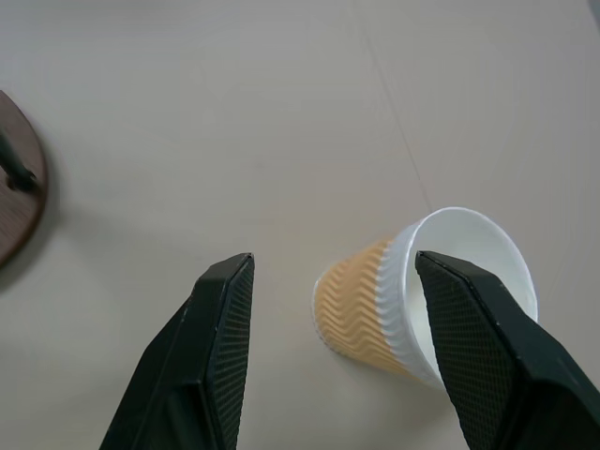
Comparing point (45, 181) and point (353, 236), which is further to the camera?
point (353, 236)

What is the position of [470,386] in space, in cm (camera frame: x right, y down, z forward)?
(3.4, 3.1, 7.3)

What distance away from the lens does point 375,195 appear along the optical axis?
24.8 cm

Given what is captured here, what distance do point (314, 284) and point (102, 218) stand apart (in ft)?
0.377

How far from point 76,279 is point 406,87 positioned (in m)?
0.259

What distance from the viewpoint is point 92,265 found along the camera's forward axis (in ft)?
0.536

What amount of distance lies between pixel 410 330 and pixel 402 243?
0.035 m

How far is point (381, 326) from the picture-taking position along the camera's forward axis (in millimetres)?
153

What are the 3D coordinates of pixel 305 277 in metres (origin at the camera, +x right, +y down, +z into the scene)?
(0.004, 0.027, 0.212)

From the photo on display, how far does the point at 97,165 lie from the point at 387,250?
0.140 m

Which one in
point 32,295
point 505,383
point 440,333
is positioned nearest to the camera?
point 505,383

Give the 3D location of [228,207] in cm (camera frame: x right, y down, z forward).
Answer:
(-3.8, -1.2, 20.0)

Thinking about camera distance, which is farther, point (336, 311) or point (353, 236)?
point (353, 236)

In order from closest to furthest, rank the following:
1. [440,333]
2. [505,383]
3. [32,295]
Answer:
[505,383], [440,333], [32,295]

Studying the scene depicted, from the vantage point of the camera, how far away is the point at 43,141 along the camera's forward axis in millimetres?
166

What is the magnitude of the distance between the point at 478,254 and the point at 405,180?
4.22 inches

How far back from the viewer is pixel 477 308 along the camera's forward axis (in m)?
0.070

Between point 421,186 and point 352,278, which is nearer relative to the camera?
point 352,278

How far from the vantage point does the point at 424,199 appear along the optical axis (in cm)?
26.8

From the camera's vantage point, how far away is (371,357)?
0.174 m

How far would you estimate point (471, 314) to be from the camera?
0.236 ft

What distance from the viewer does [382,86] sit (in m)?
0.277

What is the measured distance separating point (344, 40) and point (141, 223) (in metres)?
0.198
